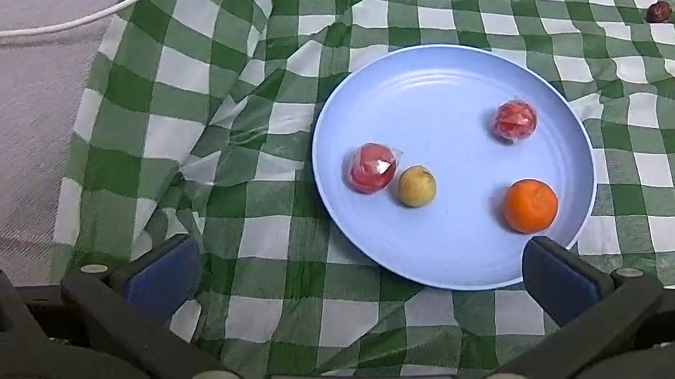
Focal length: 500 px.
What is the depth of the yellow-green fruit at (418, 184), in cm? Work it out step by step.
Real size ≈ 2.6 cm
Edges: (402, 201), (430, 173)
Size in pixels = √((430 - 402)² + (201 - 173)²) = 40 px
Depth = focal length · real size / size in pixels = 500 · 2.6 / 40 = 32.5 cm
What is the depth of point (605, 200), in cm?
33.5
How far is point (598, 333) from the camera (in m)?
0.07
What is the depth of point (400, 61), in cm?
38.5
